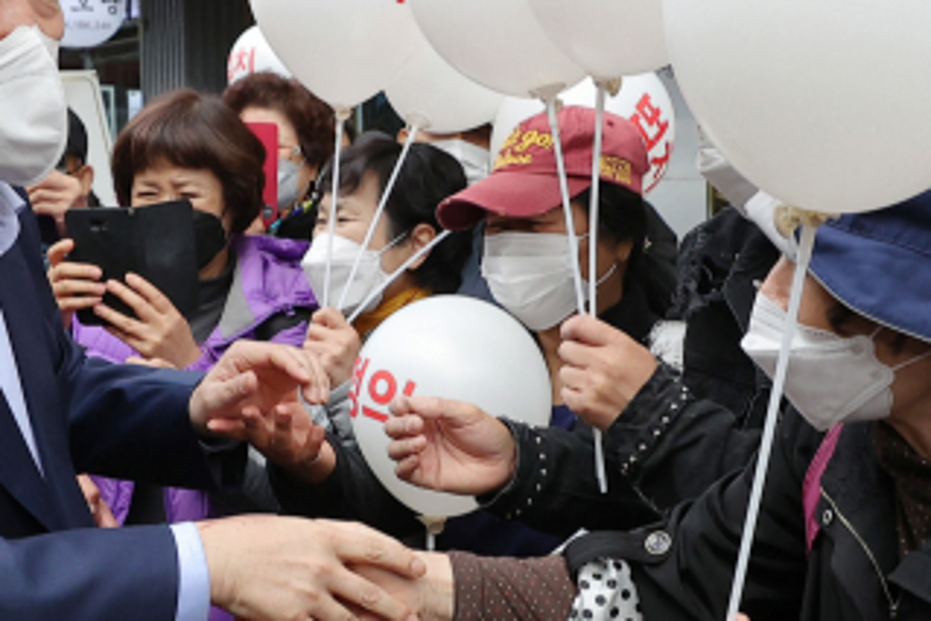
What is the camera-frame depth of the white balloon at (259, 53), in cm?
527.7
